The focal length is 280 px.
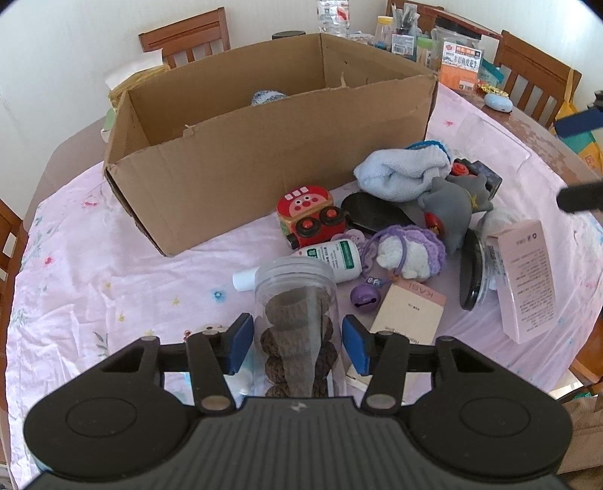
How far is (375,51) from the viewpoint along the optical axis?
0.821 feet

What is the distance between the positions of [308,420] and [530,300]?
0.175 m

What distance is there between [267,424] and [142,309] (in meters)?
0.195

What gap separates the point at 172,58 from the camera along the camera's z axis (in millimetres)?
916

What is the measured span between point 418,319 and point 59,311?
1.051ft

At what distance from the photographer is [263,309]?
0.422ft

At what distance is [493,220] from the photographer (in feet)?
0.610

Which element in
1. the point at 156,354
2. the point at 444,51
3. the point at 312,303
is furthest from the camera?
the point at 444,51

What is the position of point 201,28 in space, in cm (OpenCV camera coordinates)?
(-41.1, -96.2, 85.8)

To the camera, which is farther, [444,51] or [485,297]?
[444,51]

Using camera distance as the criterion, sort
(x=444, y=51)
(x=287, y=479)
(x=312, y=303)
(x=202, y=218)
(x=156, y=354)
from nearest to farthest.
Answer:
1. (x=287, y=479)
2. (x=156, y=354)
3. (x=312, y=303)
4. (x=202, y=218)
5. (x=444, y=51)

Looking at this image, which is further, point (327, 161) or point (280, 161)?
point (327, 161)

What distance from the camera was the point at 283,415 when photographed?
2.13 inches

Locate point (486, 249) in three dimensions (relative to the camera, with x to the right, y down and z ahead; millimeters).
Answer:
(134, -3, 167)

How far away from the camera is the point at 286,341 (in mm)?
117

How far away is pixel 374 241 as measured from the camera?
0.668 feet

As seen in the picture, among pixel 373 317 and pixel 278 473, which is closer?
pixel 278 473

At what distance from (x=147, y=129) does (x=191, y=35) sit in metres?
0.973

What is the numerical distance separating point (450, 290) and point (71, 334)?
0.331m

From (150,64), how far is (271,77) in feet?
0.939

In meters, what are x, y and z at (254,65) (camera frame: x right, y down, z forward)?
(-0.059, -0.255, 0.317)

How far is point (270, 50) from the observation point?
0.307 meters

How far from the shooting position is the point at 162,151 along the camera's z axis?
6.10 inches
